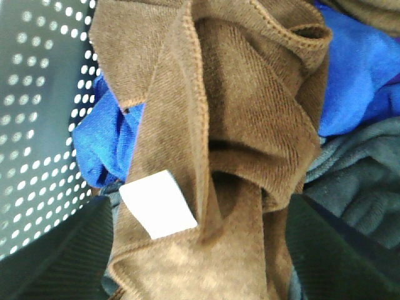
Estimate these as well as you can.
Shift the hand to face the blue cloth seen at (356, 69): how much over and up or down?
Right 95 mm / up 44 mm
how much do we shift the wrist sideways to center the fingers on the grey cloth seen at (359, 188)
Right 101 mm
The gripper needs to line up with the towel seen at (237, 119); what side-to-side move does that take?
Right 20 mm
In the wrist camera's image, what's the vertical gap between the towel seen at (237, 119) and the gripper's pointing direction?
Up 27 mm
How far away along the pointing direction is the grey cloth seen at (359, 188) from the gripper fingertips?
66 mm
